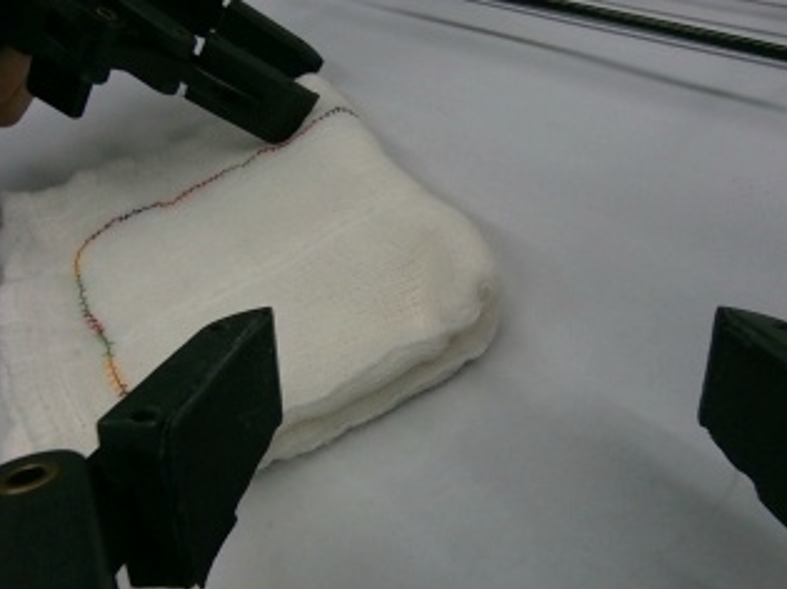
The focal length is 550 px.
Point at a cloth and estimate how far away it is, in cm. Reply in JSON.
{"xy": [183, 238], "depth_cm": 19.2}
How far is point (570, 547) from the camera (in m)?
0.12
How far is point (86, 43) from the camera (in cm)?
15.5
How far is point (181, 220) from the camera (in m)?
0.20
